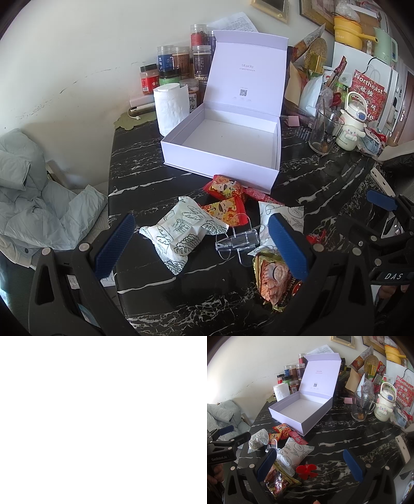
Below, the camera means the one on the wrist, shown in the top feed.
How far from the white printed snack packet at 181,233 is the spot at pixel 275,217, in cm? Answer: About 11.4 cm, straight-line.
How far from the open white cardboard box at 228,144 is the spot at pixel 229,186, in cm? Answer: About 14.8 cm, straight-line.
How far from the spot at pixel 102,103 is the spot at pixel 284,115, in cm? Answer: About 69.1 cm, straight-line.
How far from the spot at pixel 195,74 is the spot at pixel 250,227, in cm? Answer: About 46.3 cm, straight-line.
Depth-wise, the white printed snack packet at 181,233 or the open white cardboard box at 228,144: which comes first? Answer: The white printed snack packet is nearer.
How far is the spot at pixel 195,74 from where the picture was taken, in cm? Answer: Estimated at 45.2 cm.
